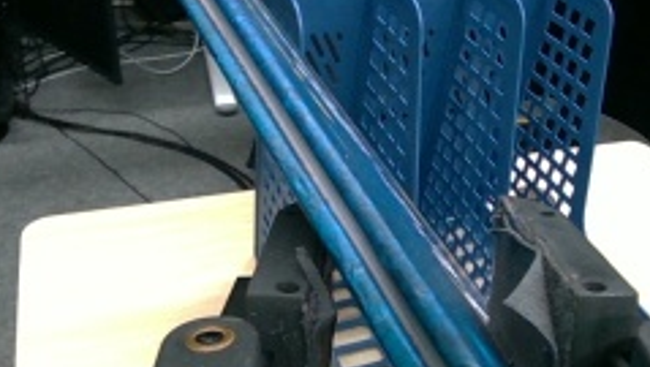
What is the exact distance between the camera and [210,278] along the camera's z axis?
0.548 meters

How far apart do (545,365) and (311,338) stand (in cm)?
3.2

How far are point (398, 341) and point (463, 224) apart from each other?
1.470ft

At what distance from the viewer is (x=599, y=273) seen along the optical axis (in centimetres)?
7.8

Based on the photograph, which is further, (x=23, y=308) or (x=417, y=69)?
(x=23, y=308)

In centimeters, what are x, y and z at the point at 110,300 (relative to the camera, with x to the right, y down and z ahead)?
(-18.4, 10.2, 51.8)

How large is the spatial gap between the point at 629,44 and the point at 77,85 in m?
1.724

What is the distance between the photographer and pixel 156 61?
217.7 centimetres

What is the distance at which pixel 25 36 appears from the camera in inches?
85.20

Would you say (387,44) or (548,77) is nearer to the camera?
(387,44)

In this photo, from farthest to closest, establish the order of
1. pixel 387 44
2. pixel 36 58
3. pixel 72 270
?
pixel 36 58
pixel 72 270
pixel 387 44

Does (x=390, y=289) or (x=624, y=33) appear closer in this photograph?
(x=390, y=289)

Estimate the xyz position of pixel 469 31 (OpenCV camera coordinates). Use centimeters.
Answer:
(11.7, -12.3, 47.7)

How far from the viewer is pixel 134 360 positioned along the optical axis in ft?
1.549

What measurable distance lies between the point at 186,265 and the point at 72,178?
119.1 centimetres

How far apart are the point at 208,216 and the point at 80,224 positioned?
0.397 feet

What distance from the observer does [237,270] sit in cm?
55.9

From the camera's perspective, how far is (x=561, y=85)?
496 millimetres

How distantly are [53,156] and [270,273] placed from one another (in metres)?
1.764

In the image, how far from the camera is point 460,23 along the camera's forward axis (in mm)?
484

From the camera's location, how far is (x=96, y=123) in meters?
1.832

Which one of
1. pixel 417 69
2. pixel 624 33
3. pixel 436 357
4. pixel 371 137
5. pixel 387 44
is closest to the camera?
pixel 436 357

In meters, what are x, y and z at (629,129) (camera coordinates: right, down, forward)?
(0.920, -0.165, 1.729)
